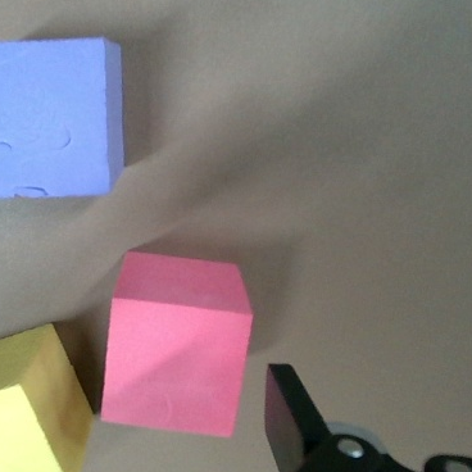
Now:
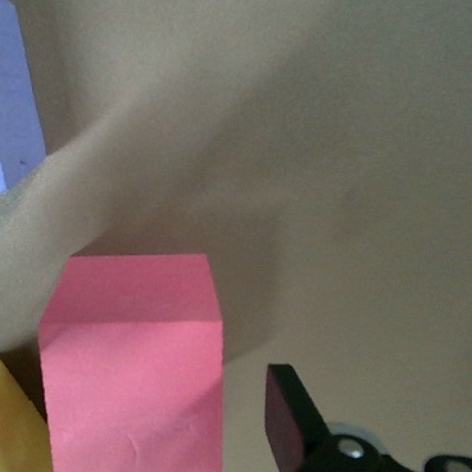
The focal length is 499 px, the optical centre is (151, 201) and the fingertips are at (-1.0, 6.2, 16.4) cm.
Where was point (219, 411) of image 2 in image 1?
[239, 386]
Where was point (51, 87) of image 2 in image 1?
[137, 115]
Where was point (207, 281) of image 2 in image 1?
[239, 283]
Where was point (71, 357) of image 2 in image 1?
[131, 326]
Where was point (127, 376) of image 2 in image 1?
[172, 347]
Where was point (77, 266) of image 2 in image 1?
[134, 259]
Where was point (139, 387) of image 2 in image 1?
[179, 358]
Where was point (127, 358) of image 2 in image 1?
[175, 334]
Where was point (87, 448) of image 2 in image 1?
[132, 399]
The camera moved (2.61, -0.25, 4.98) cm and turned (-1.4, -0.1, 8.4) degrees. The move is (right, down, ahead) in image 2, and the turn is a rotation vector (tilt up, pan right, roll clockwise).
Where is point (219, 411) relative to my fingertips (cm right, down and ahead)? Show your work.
Match in image 1: (239, 386)
Lens distortion: small
Without the rotation = (239, 386) rotated by (1.4, 0.1, -8.4) degrees = (264, 358)
Shift in y = 358 - 411 = -53 px
Pixels from centre = 358 - 201 = 157 px
Depth = (focal length × move down - pixels from centre × move ahead) / shift = (499 × (-0.25) - 157 × 4.98) / (-53) = (-124.75 - 781.86) / (-53) = -906.61 / (-53) = 17.1 cm
Right of the camera = (x - centre x) × depth / focal length = (219 - 151) × 17.1 / 499 = 2.3 cm
Down from the camera = (y - centre y) × depth / focal length = (411 - 201) × 17.1 / 499 = 7.2 cm
Offset = (right, down, depth) - fingertips = (2.3, 7.2, 17.1) - (-1.0, 6.2, 16.4) = (3.3, 1.0, 0.7) cm
Is that point where the fingertips would close? maybe
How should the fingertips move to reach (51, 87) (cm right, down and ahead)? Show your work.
Match in image 1: (137, 115)
Lens distortion: small
Without the rotation = (137, 115) rotated by (1.4, 0.1, -8.4) degrees = (124, 105)
Shift in x = 124 - 51 = 73 px
Pixels from centre = 124 - 151 = -27 px
Depth = (focal length × move right - pixels from centre × move ahead) / shift = (499 × 2.61 - (-27) × 4.98) / 73 = (1302.39 - (-134.46)) / 73 = 1436.85 / 73 = 19.7 cm
Right of the camera = (x - centre x) × depth / focal length = (51 - 151) × 19.7 / 499 = -3.9 cm
Down from the camera = (y - centre y) × depth / focal length = (87 - 201) × 19.7 / 499 = -4.5 cm
Offset = (right, down, depth) - fingertips = (-3.9, -4.5, 19.7) - (-1.0, 6.2, 16.4) = (-2.9, -10.7, 3.3) cm
Is that point where the fingertips would close? no
